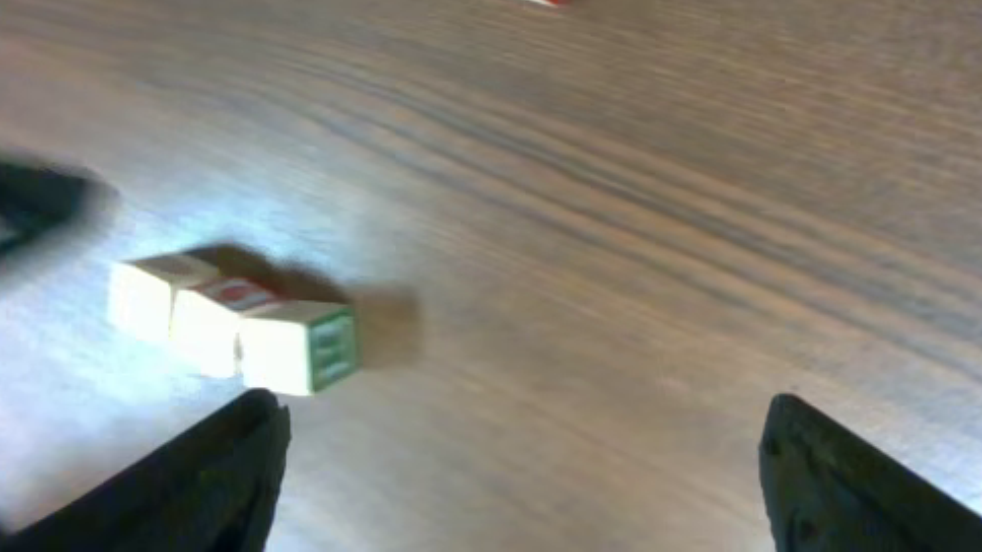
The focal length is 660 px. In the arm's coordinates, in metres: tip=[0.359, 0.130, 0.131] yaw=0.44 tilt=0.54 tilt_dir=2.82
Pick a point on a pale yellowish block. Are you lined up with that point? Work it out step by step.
Pale yellowish block: pixel (149, 279)
Going straight down, the gripper lands at: (685, 267)
Gap right in the picture ≈ -0.225 m
Gap up in the picture ≈ -0.020 m
Picture right, in the arm's axes = (cos(yaw), sin(yaw)) = (cos(0.44), sin(0.44)) = (0.905, 0.426)
Picture up, in the arm's axes = (-sin(yaw), cos(yaw)) = (-0.426, 0.905)
Move = gap right · picture right + gap up · picture up = -0.225 · (0.905, 0.426) + (-0.020) · (-0.426, 0.905) = (-0.195, -0.114) m
Target = tip + move = (0.359, 0.130) + (-0.195, -0.114) = (0.164, 0.016) m
Length of the move = √((-0.195)² + (-0.114)²) = 0.226 m
Lined up (within 0.02 m)? 0.226 ≥ 0.02, so no
